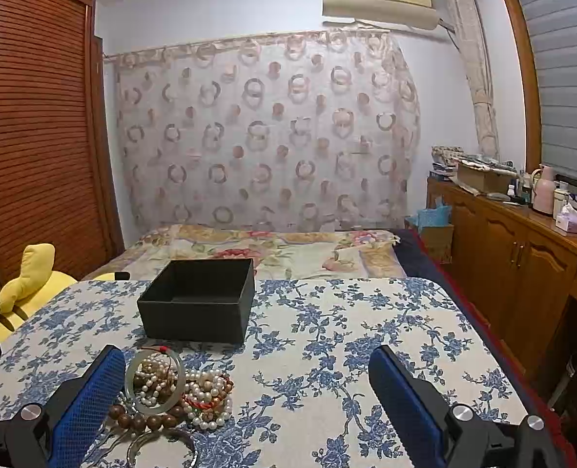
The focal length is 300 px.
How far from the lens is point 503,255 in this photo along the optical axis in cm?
125.3

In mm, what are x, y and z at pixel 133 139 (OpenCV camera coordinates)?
(-1199, -791, 2090)

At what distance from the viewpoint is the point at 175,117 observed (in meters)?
2.06

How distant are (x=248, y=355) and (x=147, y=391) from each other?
12.0cm

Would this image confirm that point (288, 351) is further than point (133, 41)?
No

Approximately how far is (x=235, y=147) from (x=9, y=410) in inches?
83.92

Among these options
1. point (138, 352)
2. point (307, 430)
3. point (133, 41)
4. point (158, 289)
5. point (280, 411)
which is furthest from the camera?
point (133, 41)

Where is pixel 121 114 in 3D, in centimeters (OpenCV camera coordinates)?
(-129.8, -100.7, 202.3)

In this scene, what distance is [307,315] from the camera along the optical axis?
0.39 metres

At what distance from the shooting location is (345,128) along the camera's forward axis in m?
2.09

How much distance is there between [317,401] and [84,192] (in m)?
1.36

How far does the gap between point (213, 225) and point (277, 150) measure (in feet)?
2.52

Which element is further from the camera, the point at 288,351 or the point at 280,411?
the point at 288,351

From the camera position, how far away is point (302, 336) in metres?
0.35

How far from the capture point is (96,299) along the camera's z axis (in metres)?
0.43

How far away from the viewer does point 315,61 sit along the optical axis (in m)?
1.95

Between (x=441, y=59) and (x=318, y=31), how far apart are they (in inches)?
38.82

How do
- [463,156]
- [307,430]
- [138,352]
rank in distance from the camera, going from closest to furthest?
[307,430], [138,352], [463,156]

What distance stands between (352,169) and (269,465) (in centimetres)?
215.1

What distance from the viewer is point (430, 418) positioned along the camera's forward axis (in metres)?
0.07

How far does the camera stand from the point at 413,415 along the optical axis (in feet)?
0.23

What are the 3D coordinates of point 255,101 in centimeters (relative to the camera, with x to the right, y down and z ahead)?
(-21.6, -97.6, 204.3)

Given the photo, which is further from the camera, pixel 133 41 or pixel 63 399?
pixel 133 41
